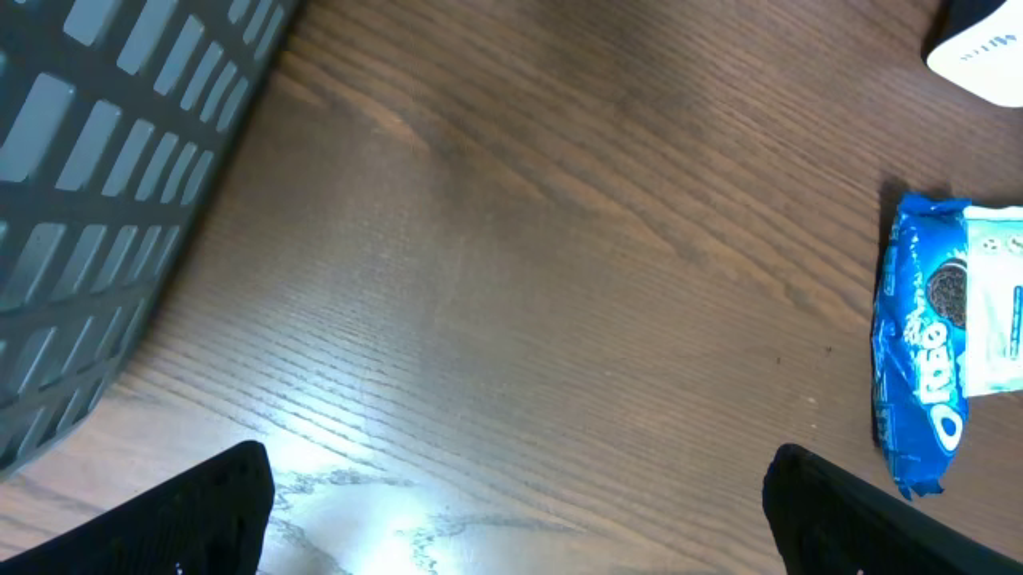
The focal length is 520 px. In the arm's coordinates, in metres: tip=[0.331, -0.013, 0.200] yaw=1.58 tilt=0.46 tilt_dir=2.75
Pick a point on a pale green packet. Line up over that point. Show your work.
Pale green packet: at (993, 224)
Going straight down, the gripper lands at: (444, 336)
Gap right in the image ≈ 0.362 m
Gap up in the image ≈ 0.072 m
Image right, in the arm's axes = (cos(yaw), sin(yaw)) = (cos(1.58), sin(1.58)) = (-0.009, 1.000)
Image up, in the arm's axes = (-sin(yaw), cos(yaw)) = (-1.000, -0.009)
Move = gap right * image right + gap up * image up = 0.362 * (-0.009, 1.000) + 0.072 * (-1.000, -0.009) = (-0.075, 0.361) m
New position = tip + move = (0.331, -0.013) + (-0.075, 0.361) = (0.256, 0.348) m
Distance to move = sqrt((-0.075)^2 + 0.361^2) = 0.369 m
Lined up already (within 0.02 m)? 0.369 >= 0.02, so no
